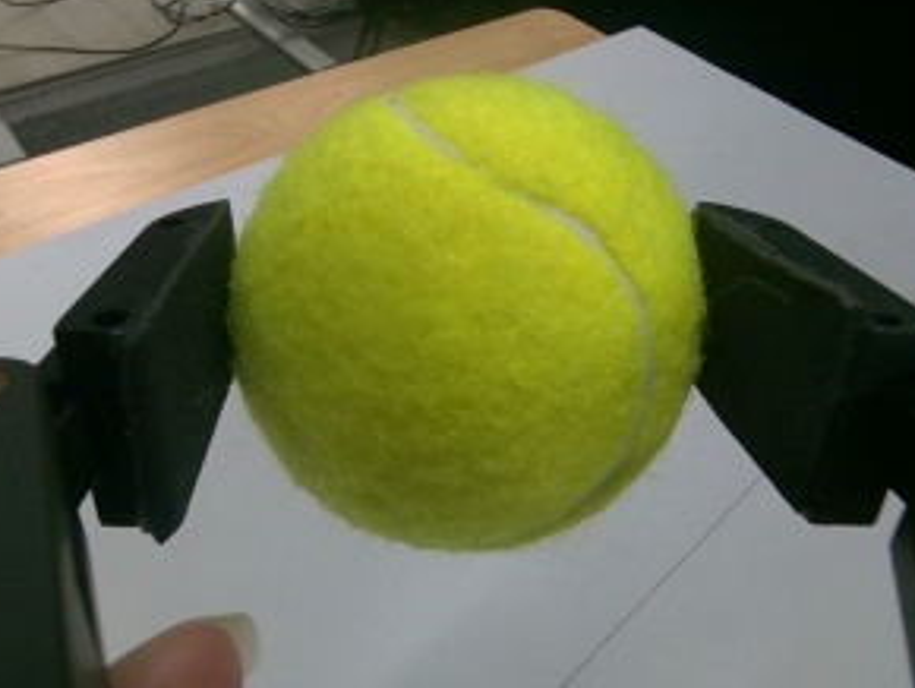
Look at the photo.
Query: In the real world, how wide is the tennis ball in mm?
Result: 66 millimeters
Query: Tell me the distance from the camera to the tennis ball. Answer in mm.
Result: 81 millimeters
